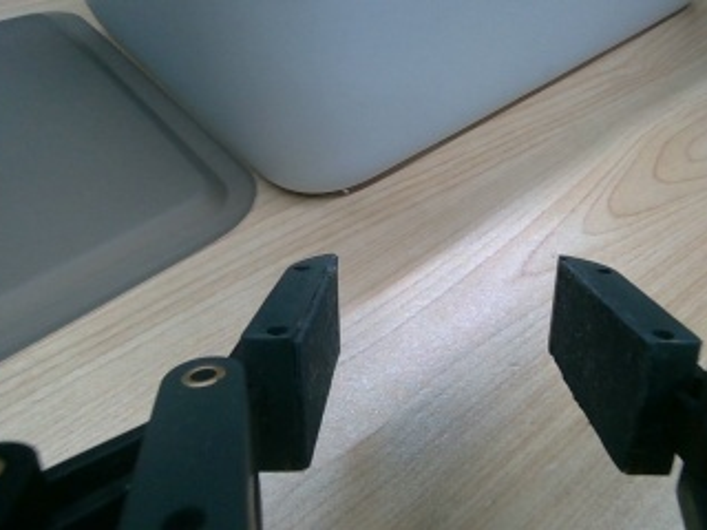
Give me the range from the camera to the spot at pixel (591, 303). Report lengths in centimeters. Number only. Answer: 8.1
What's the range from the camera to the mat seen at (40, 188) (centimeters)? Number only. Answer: 18.9
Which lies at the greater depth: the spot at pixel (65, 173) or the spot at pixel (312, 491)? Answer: spot at pixel (65, 173)
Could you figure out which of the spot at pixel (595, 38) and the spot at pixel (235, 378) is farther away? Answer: spot at pixel (595, 38)
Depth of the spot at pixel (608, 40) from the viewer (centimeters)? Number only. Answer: 22.6
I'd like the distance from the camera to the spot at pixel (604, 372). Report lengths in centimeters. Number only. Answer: 7.6
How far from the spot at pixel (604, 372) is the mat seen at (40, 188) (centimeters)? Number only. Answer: 20.0
